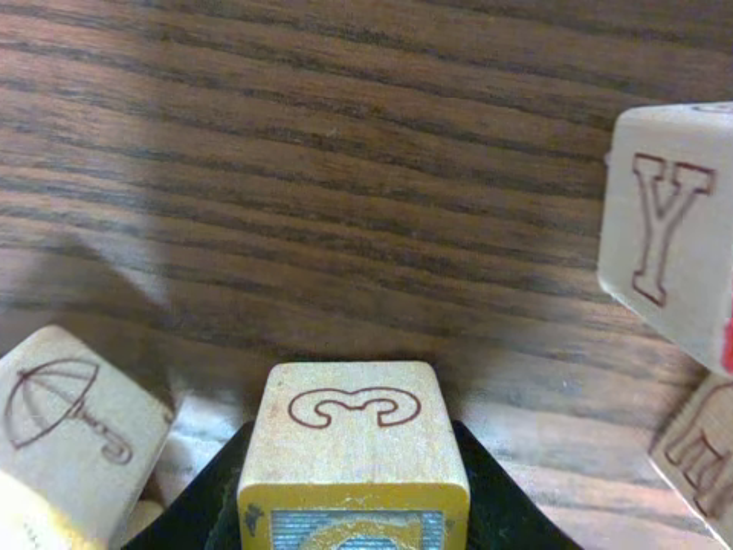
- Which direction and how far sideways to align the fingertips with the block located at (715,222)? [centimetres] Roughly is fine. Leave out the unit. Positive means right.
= +4
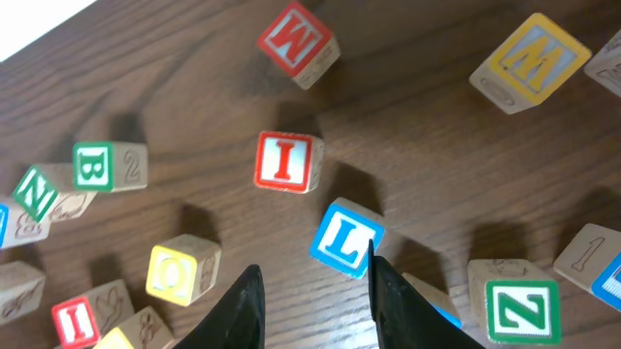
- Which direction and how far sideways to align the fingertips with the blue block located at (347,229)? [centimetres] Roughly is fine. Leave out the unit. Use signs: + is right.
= +2
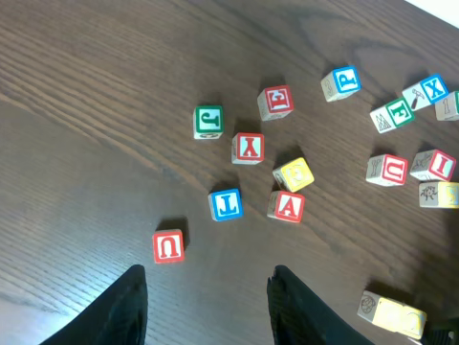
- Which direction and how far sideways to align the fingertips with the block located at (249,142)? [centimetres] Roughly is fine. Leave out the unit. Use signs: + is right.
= +5
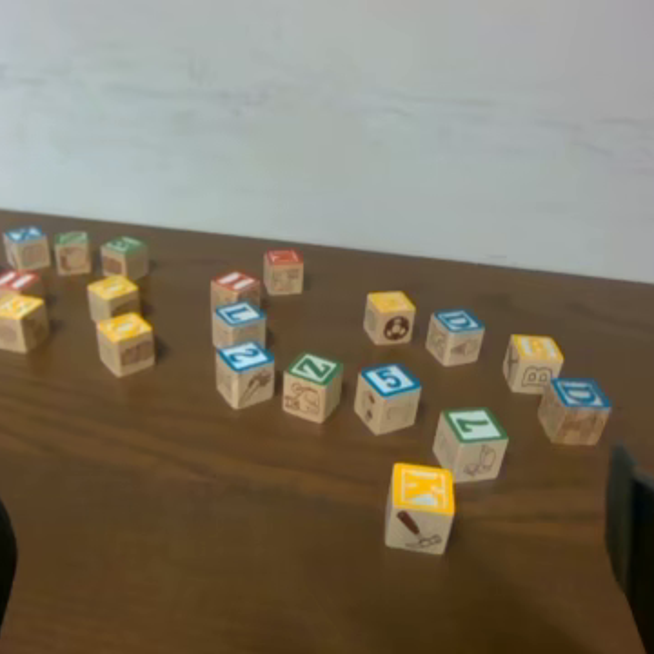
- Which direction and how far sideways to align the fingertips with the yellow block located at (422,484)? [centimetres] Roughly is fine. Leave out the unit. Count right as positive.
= +6
